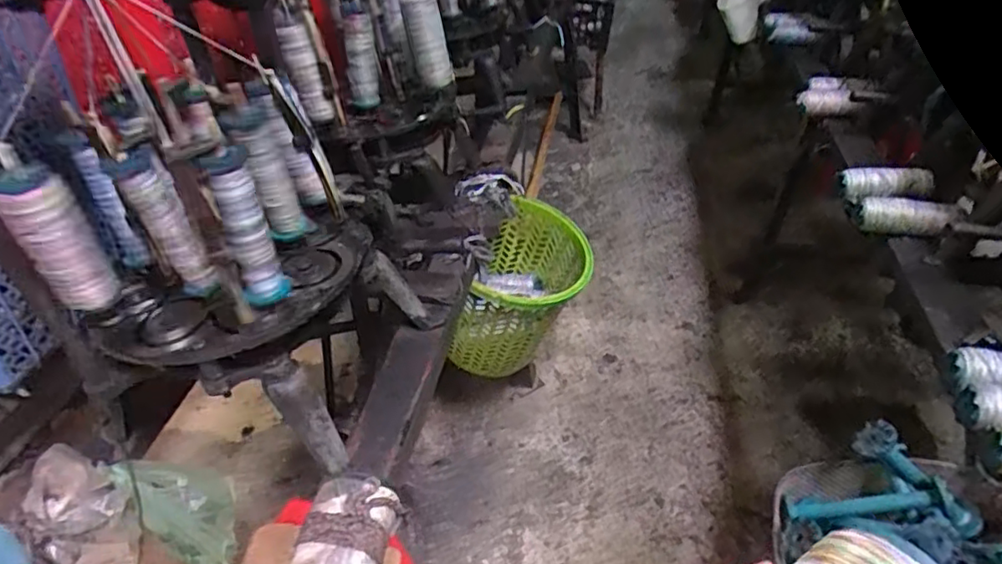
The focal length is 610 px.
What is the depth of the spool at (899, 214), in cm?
98.1
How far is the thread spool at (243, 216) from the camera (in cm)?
59.5
